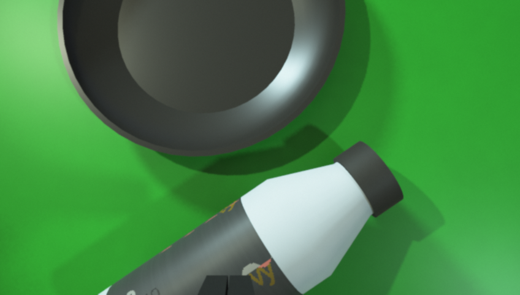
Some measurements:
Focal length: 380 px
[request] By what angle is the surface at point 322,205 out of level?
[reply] 24°
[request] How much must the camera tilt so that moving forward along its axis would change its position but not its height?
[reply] 84°
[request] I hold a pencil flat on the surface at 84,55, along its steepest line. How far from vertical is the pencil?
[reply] 50°
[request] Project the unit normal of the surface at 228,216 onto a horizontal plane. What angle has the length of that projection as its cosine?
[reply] 31°
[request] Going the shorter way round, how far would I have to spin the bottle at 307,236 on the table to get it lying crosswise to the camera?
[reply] 34°
